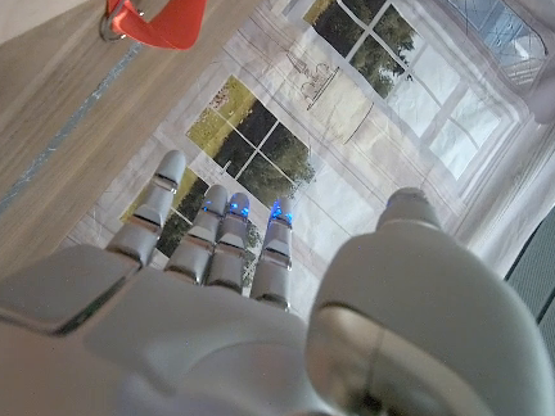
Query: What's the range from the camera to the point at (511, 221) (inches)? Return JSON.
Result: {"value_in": 30.0}
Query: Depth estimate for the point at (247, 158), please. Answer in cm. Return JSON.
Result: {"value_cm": 58.0}
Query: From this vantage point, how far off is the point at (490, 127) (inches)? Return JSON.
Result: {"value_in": 28.9}
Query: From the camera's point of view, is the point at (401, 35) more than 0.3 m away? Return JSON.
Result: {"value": true}
